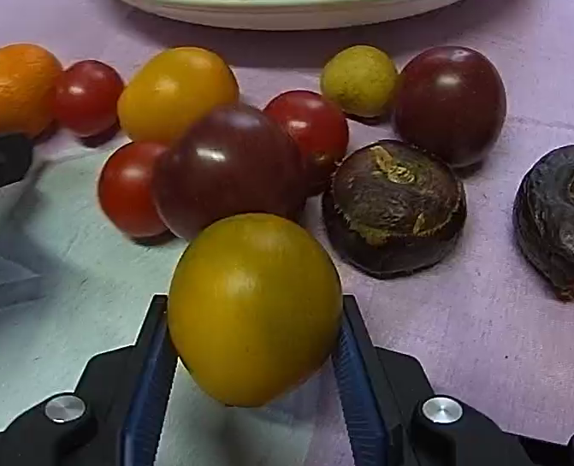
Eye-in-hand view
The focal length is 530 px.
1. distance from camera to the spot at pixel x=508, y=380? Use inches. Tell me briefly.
The camera is separated from the spot at pixel x=508, y=380 by 5.3 in.
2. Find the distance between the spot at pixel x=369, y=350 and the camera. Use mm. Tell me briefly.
Seen from the camera, the spot at pixel x=369, y=350 lies at a depth of 100 mm.
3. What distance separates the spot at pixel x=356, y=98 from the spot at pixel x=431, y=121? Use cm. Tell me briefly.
The distance from the spot at pixel x=356, y=98 to the spot at pixel x=431, y=121 is 3.4 cm.
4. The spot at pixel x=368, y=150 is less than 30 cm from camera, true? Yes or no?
Yes
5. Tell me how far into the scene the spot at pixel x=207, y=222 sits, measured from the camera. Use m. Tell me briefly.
The spot at pixel x=207, y=222 is at a depth of 0.126 m.
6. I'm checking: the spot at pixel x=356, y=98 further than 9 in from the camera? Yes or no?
No
